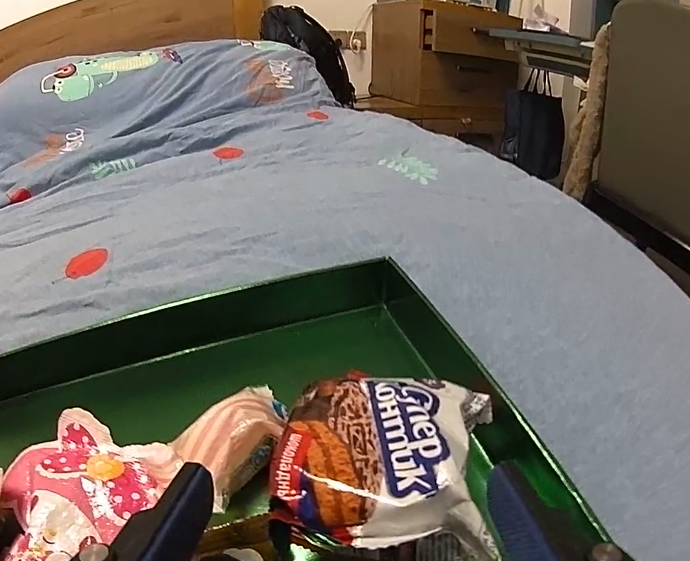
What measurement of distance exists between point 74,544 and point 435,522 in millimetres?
137

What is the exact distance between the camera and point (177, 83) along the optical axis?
0.866 metres

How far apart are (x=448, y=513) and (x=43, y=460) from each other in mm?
170

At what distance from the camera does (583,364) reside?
203 millimetres

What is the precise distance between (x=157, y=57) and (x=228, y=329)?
1.024 meters

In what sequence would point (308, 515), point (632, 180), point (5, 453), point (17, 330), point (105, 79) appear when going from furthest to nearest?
point (105, 79) > point (632, 180) > point (17, 330) > point (5, 453) > point (308, 515)

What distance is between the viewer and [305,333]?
0.233m

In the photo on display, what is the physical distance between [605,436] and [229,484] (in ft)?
0.548

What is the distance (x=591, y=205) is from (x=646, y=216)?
0.494 ft

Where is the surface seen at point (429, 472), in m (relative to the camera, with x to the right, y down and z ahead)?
(0.022, 0.049, 0.100)

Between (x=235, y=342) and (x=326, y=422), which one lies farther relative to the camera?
(x=235, y=342)

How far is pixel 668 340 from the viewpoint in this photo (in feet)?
0.728

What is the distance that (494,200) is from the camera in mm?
389

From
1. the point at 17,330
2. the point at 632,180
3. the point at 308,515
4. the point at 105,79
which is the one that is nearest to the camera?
the point at 308,515

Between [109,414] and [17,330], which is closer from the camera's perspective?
[109,414]

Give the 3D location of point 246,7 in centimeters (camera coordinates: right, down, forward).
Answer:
(-36.7, -105.7, 134.3)

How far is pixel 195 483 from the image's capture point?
93mm

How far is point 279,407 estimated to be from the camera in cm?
17.3

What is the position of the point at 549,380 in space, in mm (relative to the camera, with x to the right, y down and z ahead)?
(104, 48, 193)

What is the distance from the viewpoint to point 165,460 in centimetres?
15.8

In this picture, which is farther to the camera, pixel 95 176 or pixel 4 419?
pixel 95 176

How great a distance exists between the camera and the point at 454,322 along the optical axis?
23.3 centimetres

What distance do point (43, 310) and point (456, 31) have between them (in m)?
1.477
